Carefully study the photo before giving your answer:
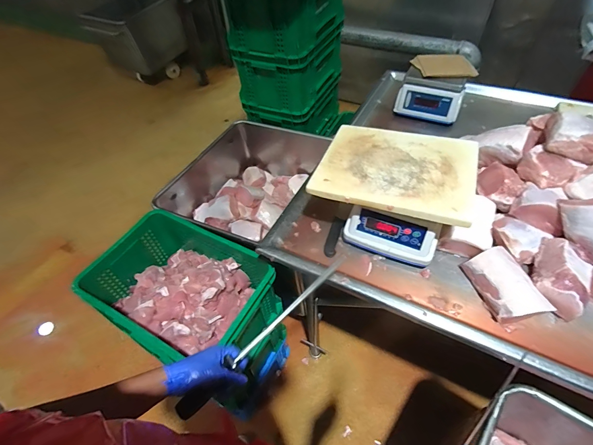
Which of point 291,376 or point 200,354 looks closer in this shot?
point 200,354

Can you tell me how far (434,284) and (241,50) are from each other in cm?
121.1

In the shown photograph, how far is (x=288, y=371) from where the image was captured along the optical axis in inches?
57.46

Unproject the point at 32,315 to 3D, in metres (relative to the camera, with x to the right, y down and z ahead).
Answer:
(-1.545, 0.543, 1.841)

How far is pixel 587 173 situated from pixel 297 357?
1.267m

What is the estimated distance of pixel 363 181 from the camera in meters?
0.777

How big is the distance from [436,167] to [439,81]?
1.871 feet

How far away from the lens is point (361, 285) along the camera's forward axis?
2.511 feet

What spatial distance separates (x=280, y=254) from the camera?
2.773 ft

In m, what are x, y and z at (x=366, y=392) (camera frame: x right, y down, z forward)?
(0.311, 0.752, 1.391)

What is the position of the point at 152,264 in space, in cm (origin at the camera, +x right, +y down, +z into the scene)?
(-54.4, 15.7, 118.4)

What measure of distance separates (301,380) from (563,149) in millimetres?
1285

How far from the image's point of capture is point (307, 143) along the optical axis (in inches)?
71.20

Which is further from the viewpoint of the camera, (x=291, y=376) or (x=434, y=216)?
(x=291, y=376)

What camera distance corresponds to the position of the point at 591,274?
0.718 meters

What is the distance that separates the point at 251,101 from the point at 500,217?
3.999ft

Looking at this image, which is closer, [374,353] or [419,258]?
[419,258]

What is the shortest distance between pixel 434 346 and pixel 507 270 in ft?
3.013

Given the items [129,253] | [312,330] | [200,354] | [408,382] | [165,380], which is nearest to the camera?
[165,380]

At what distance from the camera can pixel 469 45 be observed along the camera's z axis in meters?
2.027

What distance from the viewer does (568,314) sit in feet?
2.227

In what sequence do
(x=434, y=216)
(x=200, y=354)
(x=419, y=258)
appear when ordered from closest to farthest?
1. (x=200, y=354)
2. (x=434, y=216)
3. (x=419, y=258)

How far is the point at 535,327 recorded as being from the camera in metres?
0.709
